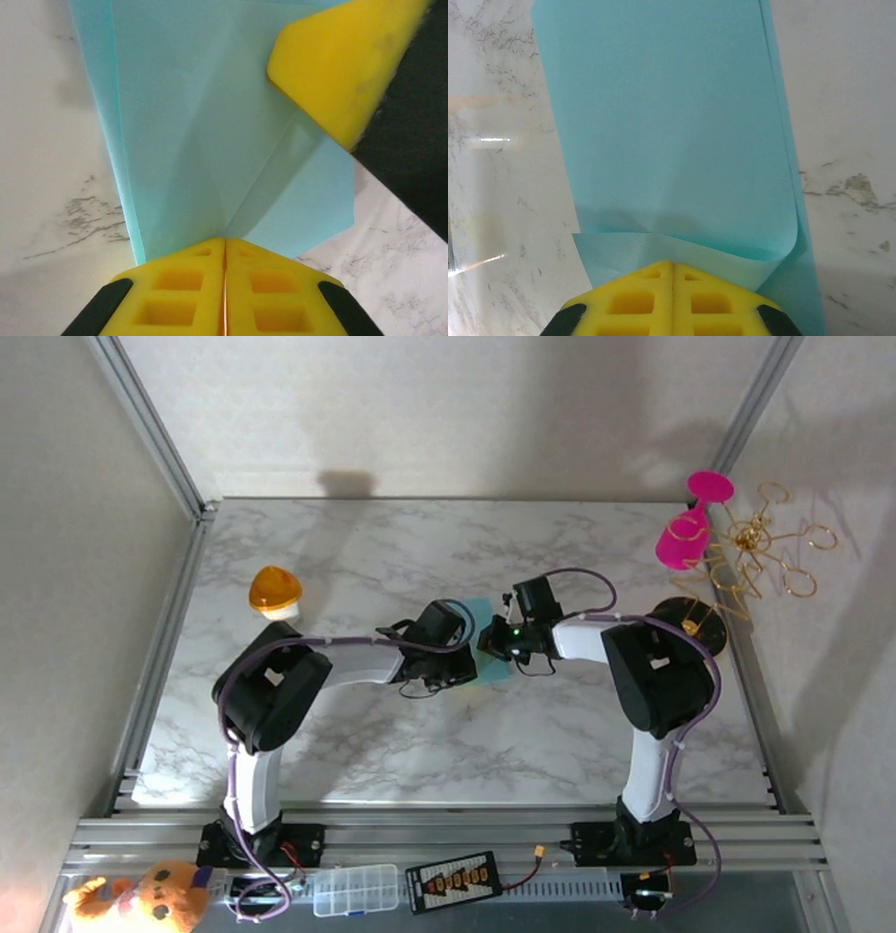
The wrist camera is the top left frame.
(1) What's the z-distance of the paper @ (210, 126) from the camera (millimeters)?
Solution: Seen from the camera, the paper @ (210, 126) lies at a depth of 79 mm.
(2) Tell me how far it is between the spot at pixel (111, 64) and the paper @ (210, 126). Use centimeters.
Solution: The actual distance between the spot at pixel (111, 64) and the paper @ (210, 126) is close to 3.0 cm.
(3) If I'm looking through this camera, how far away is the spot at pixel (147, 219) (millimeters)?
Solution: The distance from the camera to the spot at pixel (147, 219) is 76 mm.
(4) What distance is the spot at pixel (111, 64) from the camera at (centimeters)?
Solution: The distance between the lens and the spot at pixel (111, 64) is 6.1 cm.
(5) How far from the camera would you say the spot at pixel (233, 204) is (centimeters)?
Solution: The spot at pixel (233, 204) has a depth from the camera of 9.2 cm.
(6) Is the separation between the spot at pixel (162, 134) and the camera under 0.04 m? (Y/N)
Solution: N
